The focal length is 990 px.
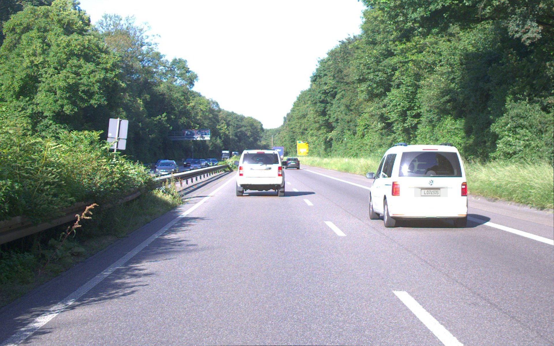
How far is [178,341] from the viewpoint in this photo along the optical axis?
7951mm

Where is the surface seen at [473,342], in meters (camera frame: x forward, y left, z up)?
(8.19, -1.64, -1.42)

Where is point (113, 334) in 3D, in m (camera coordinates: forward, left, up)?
(8.27, 1.35, -1.37)

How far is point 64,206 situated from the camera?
1290cm

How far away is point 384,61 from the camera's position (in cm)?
7847

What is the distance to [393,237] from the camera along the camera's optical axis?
59.5 feet

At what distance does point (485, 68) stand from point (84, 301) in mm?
43969

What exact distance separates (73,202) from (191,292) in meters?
3.17

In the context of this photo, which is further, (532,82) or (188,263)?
(532,82)

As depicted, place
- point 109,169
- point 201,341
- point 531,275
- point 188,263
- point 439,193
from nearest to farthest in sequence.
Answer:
point 201,341, point 531,275, point 188,263, point 109,169, point 439,193

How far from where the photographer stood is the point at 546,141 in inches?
1627

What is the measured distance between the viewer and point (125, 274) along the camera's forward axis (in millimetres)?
12317

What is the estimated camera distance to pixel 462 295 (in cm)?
1073

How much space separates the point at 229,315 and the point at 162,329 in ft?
3.13

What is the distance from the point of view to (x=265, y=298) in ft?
34.2

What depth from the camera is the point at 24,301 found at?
395 inches

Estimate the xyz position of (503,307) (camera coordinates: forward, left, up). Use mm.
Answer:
(9853, -2278, -1371)

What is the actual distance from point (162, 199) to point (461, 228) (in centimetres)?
1062

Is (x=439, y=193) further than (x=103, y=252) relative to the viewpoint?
Yes

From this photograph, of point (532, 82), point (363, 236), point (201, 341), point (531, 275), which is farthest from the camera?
point (532, 82)

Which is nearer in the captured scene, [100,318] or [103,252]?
[100,318]

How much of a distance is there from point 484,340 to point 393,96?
222 ft

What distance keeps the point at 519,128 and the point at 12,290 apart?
36433 millimetres
